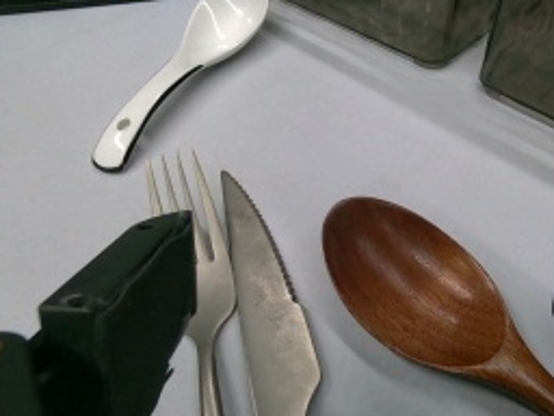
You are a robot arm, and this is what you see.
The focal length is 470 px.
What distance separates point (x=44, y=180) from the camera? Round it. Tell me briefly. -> The camera is 8 inches from point (x=44, y=180).
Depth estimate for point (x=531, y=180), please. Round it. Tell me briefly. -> Roughly 7 inches from the viewpoint.
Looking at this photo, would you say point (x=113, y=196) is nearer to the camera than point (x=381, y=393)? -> No
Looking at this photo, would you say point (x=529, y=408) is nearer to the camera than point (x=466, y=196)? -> Yes
